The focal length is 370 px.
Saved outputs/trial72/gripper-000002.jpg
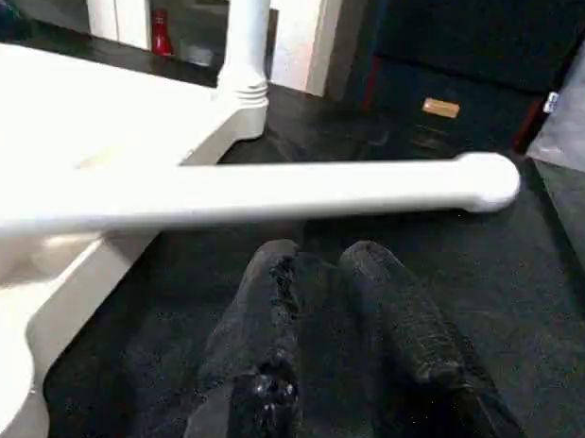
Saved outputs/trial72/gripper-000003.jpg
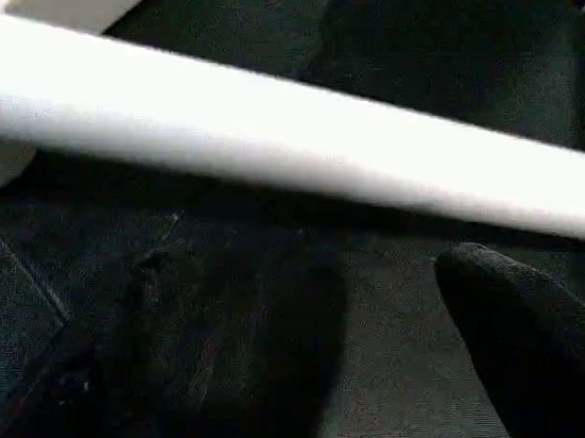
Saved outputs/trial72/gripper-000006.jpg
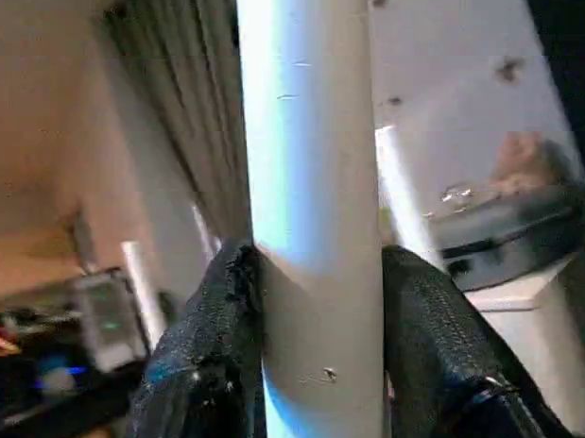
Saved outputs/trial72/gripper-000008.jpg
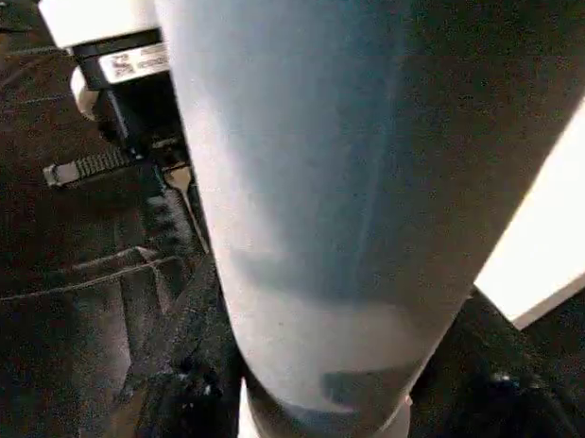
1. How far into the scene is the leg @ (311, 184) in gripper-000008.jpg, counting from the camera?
Around 45 mm
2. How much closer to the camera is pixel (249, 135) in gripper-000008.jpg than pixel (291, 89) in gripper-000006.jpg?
41 mm
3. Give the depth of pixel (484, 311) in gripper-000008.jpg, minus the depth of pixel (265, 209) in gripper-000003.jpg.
-69 mm
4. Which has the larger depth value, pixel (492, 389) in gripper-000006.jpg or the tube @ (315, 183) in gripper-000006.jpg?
The tube @ (315, 183) in gripper-000006.jpg
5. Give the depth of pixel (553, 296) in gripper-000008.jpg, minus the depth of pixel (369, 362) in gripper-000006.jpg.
68 mm
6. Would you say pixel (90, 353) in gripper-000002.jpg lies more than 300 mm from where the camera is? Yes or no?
No
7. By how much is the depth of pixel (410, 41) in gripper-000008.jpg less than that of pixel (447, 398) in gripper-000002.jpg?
35 mm
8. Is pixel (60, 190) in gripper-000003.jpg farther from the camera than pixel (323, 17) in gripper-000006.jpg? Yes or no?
Yes
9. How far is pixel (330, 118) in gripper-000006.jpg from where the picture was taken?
Around 85 mm
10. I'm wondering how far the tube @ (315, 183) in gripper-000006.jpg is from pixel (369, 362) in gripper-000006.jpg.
Around 44 mm
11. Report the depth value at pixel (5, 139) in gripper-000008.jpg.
Around 283 mm
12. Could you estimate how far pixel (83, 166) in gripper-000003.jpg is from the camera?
Around 133 mm
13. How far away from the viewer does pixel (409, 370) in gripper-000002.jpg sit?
Around 74 mm
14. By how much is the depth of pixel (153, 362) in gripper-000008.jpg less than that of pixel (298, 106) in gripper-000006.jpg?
22 mm
